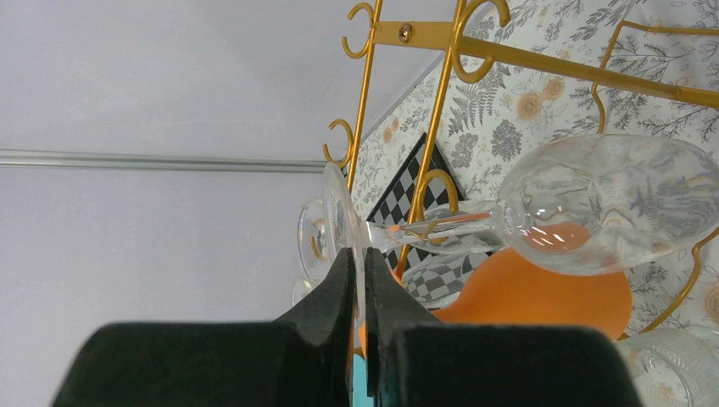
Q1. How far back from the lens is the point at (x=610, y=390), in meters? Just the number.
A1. 0.030

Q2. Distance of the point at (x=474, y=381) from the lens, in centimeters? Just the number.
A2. 3.0

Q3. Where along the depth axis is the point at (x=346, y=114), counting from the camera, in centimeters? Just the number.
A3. 85.4

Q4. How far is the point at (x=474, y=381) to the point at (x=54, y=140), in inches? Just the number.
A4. 39.6

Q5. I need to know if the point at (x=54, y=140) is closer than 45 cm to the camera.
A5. no

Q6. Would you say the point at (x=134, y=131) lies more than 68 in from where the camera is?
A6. no

